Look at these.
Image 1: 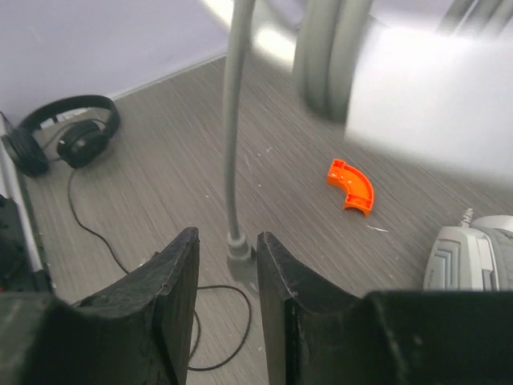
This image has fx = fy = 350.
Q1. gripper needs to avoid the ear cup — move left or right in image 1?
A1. Right.

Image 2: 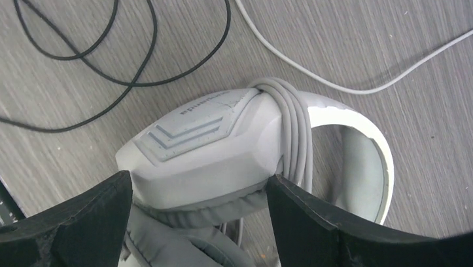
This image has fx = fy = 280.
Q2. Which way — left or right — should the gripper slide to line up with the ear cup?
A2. Right.

